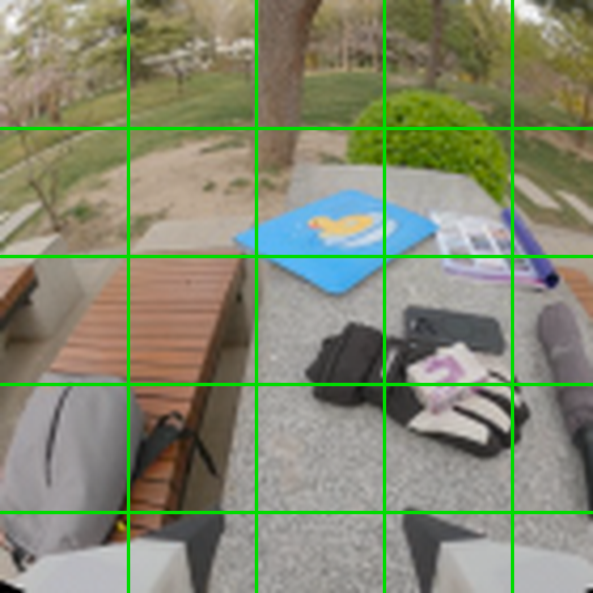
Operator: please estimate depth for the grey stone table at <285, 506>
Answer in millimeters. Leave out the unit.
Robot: 301
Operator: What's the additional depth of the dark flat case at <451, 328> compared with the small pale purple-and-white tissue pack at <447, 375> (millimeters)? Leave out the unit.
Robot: 126
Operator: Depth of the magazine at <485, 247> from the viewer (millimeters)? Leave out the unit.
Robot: 678
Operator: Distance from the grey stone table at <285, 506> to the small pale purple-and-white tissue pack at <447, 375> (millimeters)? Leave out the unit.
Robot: 209
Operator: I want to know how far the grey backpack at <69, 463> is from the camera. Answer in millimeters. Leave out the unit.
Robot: 543
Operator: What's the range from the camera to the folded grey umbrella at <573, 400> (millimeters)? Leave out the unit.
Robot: 332
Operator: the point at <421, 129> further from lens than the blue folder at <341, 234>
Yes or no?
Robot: Yes.
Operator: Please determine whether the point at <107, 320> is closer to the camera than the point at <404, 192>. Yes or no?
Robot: No.
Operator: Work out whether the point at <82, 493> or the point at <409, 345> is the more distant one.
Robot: point at <82, 493>
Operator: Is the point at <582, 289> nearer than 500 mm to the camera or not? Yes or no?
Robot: No.
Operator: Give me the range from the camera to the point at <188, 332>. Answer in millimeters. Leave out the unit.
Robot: 1024
